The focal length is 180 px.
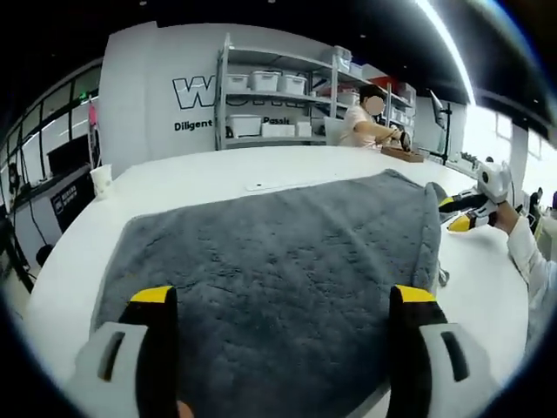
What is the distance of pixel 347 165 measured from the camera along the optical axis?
0.633 meters

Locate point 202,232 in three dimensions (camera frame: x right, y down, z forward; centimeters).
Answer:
(-10.3, 3.1, 22.0)

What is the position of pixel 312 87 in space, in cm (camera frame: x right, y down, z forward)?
(52.7, -207.3, 262.7)

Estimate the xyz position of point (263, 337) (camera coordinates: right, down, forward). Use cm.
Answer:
(-1.4, 9.2, 10.8)

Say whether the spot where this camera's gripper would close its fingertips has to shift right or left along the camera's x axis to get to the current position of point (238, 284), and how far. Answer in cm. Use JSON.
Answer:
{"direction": "left", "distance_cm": 3.7}

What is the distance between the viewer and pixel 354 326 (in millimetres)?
114

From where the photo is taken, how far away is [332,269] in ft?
0.575

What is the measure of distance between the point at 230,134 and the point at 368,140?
1594 millimetres

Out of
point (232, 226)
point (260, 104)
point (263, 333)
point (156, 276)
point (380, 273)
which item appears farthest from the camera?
point (260, 104)

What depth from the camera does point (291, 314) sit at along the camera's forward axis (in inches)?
5.04

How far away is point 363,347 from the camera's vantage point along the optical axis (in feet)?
0.314

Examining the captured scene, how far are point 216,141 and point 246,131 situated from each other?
52.0cm

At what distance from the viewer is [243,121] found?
2043 millimetres

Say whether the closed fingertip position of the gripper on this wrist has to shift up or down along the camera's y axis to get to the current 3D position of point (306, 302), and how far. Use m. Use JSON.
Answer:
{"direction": "down", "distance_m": 0.028}

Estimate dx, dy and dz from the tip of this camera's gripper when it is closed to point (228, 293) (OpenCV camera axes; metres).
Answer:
(-0.044, 0.023, 0.018)

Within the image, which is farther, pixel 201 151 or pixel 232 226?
pixel 201 151

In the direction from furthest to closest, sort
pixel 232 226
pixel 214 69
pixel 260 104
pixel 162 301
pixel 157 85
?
pixel 260 104, pixel 214 69, pixel 157 85, pixel 232 226, pixel 162 301

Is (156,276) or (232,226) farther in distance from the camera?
(232,226)

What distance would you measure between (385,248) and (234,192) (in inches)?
11.37

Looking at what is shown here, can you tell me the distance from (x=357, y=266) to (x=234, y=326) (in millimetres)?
135

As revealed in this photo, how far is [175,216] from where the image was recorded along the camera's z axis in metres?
0.252

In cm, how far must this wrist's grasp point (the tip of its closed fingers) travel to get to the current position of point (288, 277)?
4.4

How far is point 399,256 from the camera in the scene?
0.616ft

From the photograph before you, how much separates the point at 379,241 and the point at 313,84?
128.32 inches

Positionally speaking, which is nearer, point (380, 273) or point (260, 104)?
point (380, 273)

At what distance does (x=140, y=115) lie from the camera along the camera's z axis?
155.1 centimetres

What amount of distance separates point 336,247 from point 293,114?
2.963 meters
